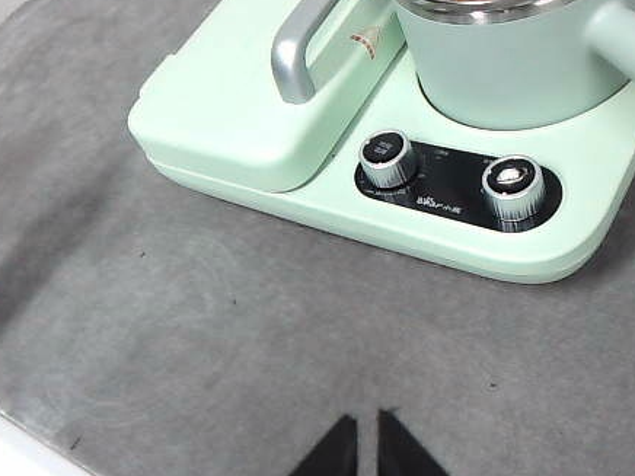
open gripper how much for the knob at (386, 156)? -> 1.3 in
